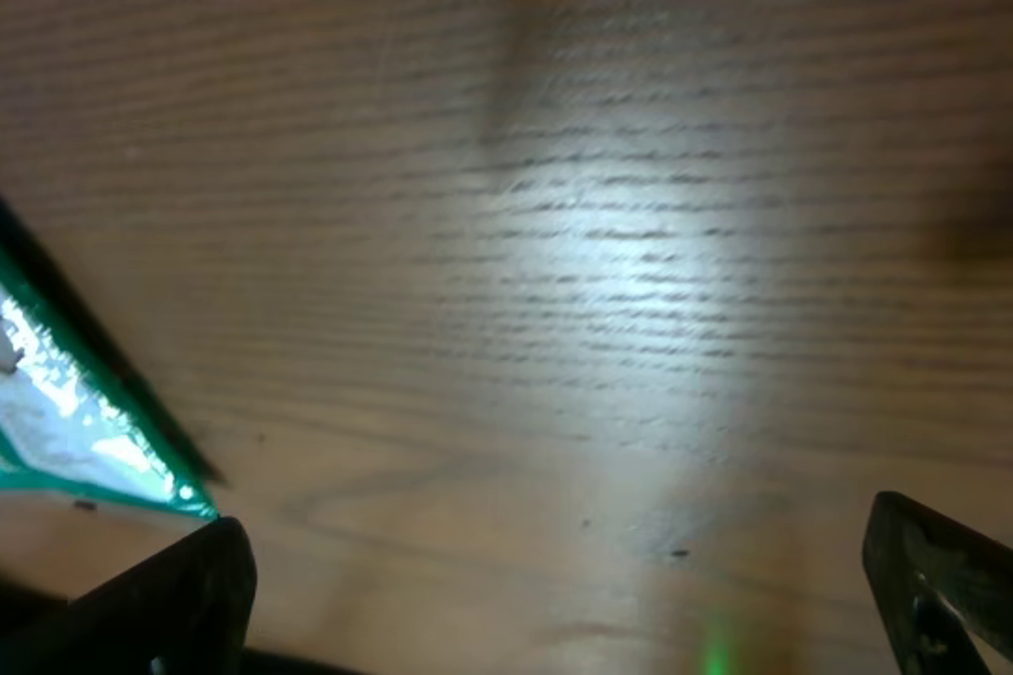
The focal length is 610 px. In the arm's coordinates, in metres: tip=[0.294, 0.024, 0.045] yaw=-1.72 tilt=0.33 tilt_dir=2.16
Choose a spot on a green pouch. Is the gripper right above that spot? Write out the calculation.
Green pouch: pixel (62, 428)
Spot straight below the gripper: (606, 338)
Offset right in the image: about -0.179 m
Offset up in the image: about -0.063 m
Image right, in the arm's axes = (cos(yaw), sin(yaw)) = (cos(-1.72), sin(-1.72)) = (-0.149, -0.989)
Image up, in the arm's axes = (-sin(yaw), cos(yaw)) = (0.989, -0.149)
Move = offset right * image right + offset up * image up = -0.179 * (-0.149, -0.989) + (-0.063) * (0.989, -0.149) = (-0.036, 0.186) m
New position = tip + move = (0.294, 0.024) + (-0.036, 0.186) = (0.258, 0.210) m
Length of the move = sqrt((-0.036)^2 + 0.186^2) = 0.189 m
Lined up (within 0.02 m)? 0.189 >= 0.02, so no
